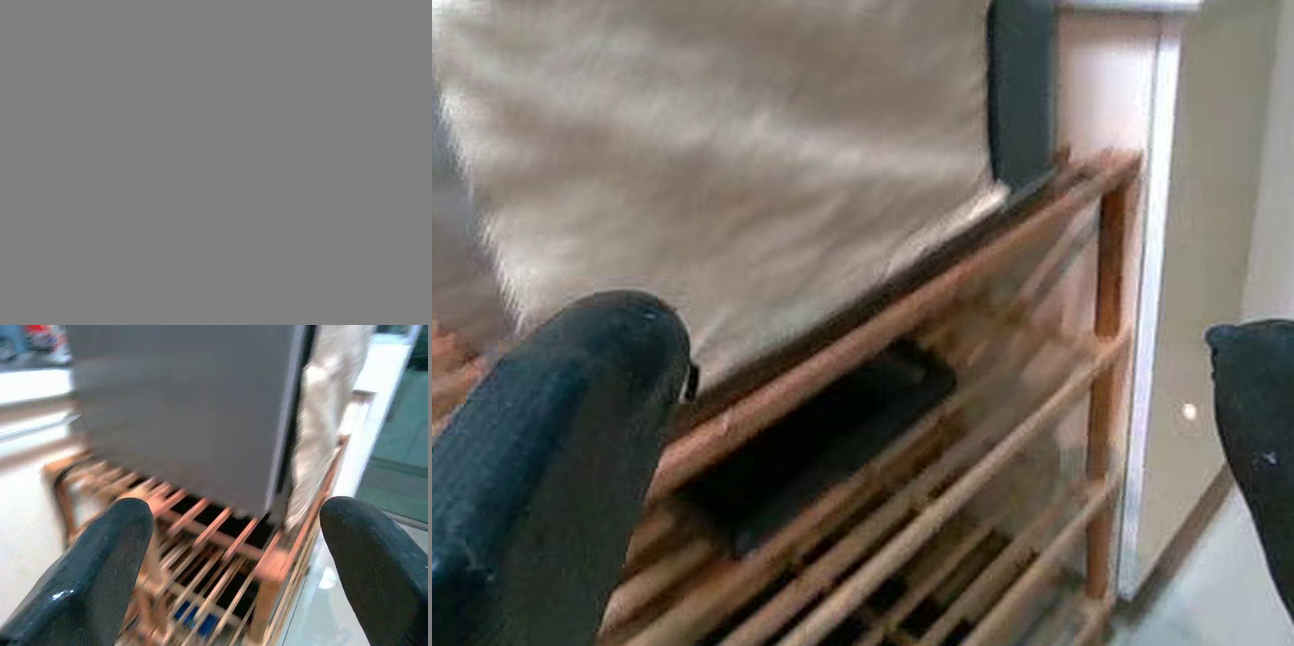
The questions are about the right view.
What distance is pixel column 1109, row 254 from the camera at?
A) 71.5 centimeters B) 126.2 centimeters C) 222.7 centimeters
A
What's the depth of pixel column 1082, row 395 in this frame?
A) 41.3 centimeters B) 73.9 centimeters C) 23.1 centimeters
B
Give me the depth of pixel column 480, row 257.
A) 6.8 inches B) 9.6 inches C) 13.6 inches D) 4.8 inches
C
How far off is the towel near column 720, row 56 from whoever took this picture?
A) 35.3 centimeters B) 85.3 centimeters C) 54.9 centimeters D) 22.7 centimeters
A
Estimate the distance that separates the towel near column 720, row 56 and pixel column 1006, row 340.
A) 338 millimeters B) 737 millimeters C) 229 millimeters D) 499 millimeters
D
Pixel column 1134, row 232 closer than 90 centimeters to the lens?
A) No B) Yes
B
